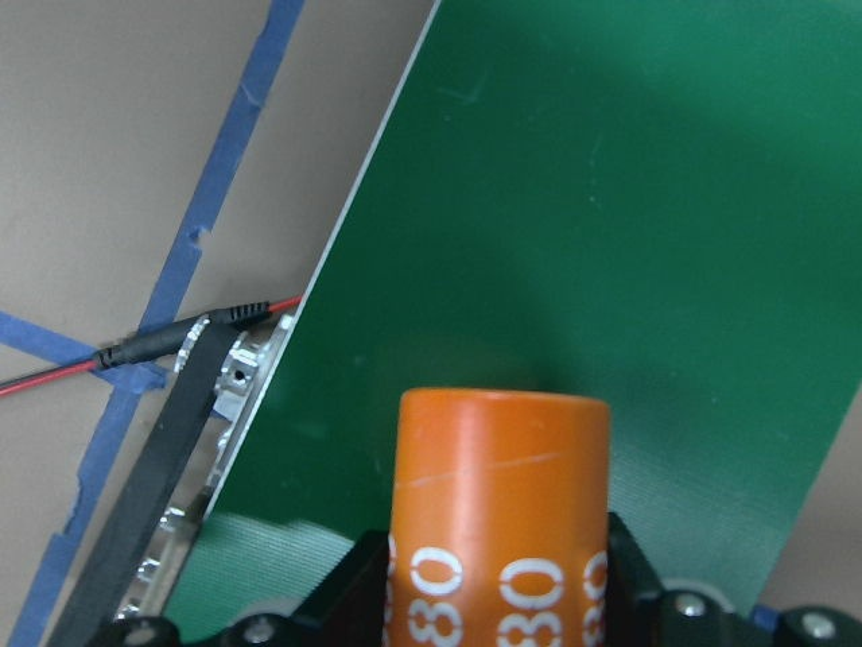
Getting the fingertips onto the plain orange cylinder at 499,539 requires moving 0 mm to the right, 20 mm up and 37 mm back.
